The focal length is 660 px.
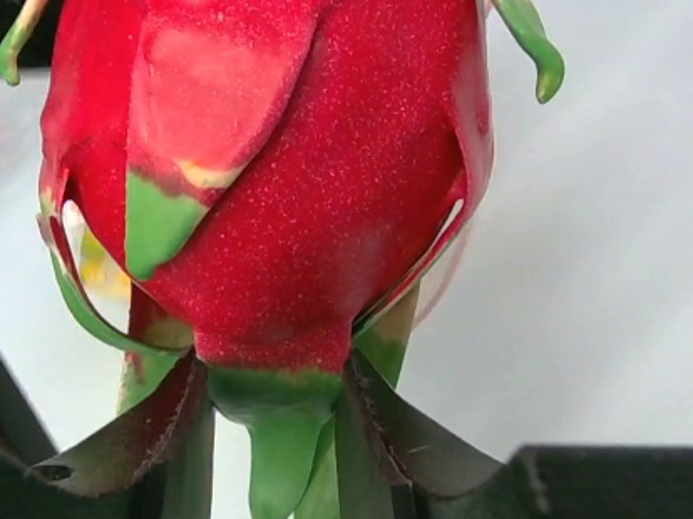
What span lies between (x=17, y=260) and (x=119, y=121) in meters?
0.36

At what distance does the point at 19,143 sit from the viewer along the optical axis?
18.01 inches

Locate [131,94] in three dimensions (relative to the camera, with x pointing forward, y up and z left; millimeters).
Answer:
(114, 30, 37)

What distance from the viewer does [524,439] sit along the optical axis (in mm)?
333

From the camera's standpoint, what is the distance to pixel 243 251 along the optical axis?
0.12m

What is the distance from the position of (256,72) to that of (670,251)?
0.30 metres

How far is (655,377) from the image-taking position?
13.12 inches

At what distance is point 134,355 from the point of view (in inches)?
5.72

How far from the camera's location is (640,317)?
0.34 meters

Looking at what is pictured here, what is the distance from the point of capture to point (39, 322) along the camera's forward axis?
0.41m

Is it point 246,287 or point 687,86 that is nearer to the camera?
point 246,287

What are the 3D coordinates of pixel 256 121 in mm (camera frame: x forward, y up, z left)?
(112, 24, 15)

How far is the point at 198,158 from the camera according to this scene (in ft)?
0.37

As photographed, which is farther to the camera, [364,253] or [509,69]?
[509,69]

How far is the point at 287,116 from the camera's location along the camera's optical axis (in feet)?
0.38

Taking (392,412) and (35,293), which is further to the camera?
(35,293)

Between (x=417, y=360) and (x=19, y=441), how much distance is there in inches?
9.33

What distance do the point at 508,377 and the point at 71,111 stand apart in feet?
0.90

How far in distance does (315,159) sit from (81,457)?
2.50 inches

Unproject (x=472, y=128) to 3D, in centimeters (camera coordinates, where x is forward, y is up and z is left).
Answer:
(13.4, 2.7, -2.5)
